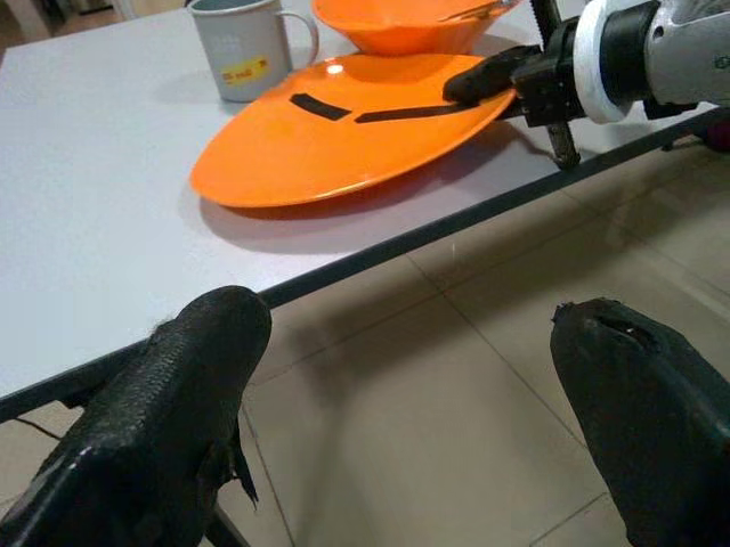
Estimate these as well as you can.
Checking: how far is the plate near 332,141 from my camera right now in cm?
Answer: 33.2
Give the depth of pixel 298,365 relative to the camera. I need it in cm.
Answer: 92.0
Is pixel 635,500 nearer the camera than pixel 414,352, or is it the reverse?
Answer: pixel 635,500
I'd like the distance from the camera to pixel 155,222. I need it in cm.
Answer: 29.6
